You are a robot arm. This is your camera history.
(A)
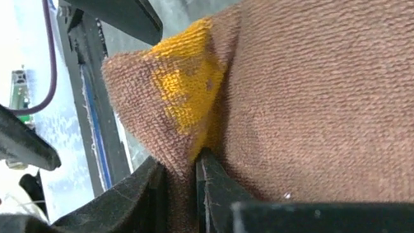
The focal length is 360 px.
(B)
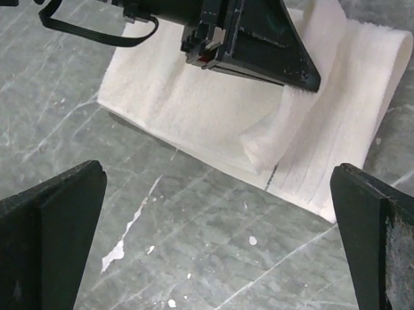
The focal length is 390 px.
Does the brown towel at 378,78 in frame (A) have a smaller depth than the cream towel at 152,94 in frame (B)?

yes

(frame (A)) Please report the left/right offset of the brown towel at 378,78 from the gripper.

4.8 cm right

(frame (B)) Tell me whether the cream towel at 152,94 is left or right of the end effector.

left

